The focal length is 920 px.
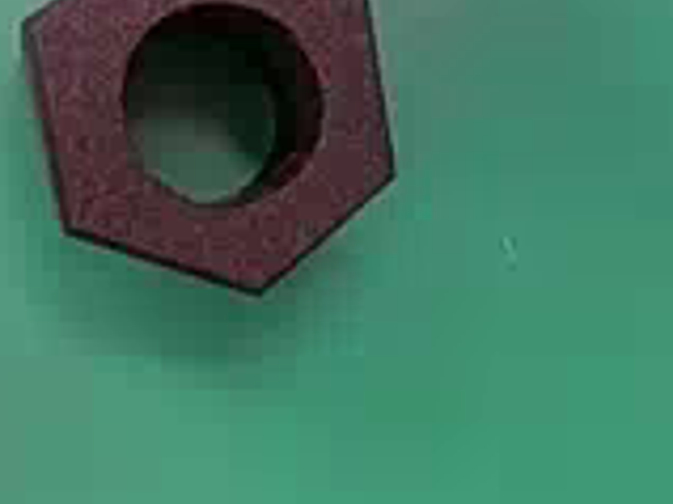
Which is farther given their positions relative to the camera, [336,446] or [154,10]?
[336,446]

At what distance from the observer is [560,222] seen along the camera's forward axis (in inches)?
12.93

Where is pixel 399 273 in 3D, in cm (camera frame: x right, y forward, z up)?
(2.2, 31.1, -0.7)

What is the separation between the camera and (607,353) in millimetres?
337

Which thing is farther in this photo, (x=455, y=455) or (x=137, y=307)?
(x=455, y=455)

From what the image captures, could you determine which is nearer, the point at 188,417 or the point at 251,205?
the point at 251,205

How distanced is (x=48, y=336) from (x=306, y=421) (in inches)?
3.31

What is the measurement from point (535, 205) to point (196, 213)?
0.138 meters

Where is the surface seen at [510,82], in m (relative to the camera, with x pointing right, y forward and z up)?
(0.062, 0.320, 0.060)

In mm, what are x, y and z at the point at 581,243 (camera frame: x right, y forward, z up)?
(91, 331, 3)

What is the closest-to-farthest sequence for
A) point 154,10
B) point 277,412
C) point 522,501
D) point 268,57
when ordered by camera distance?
point 154,10 → point 268,57 → point 277,412 → point 522,501

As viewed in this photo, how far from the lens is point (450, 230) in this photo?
0.316 metres

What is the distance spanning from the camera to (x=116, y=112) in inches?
9.14

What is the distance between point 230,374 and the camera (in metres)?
0.297

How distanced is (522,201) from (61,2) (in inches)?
6.63

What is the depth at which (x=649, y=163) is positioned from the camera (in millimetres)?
338

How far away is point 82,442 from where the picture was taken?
0.285m

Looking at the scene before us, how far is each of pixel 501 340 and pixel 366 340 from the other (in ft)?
0.167

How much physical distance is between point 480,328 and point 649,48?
0.125 metres

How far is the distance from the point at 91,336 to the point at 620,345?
0.619 ft

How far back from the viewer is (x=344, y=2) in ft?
0.817

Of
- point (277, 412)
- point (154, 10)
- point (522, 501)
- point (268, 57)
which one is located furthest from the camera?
point (522, 501)

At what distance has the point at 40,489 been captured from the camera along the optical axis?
0.283 meters
